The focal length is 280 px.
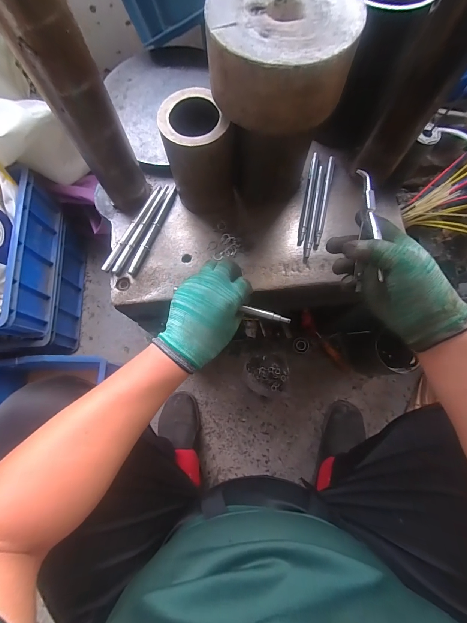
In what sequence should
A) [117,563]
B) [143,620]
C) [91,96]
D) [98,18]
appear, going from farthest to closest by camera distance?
1. [98,18]
2. [117,563]
3. [91,96]
4. [143,620]

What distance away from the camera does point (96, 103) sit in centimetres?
31.4

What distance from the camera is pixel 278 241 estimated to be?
1.442ft

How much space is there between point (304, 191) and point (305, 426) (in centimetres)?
61.3

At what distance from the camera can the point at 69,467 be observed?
275 millimetres

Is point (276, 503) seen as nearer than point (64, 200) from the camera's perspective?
Yes

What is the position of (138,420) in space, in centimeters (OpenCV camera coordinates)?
(-10.9, 12.5, 32.4)

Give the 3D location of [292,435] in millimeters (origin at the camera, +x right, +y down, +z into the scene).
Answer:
(162, 339, 774)

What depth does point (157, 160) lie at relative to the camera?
1.491ft

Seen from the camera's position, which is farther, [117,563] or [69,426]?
[117,563]

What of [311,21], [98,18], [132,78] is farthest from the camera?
[98,18]

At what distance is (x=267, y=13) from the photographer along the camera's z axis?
263 millimetres

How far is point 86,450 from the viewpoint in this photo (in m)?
0.29

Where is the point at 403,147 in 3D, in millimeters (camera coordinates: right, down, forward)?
(236, -229, 392)

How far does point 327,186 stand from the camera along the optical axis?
45.4cm

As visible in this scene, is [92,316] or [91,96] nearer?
[91,96]

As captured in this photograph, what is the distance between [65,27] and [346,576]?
55.1 cm

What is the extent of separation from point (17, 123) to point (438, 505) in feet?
3.30

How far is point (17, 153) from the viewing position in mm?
637

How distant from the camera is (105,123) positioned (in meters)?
0.34

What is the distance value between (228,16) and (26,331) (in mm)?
726

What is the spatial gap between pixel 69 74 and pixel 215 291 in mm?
250

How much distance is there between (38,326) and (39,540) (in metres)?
0.55
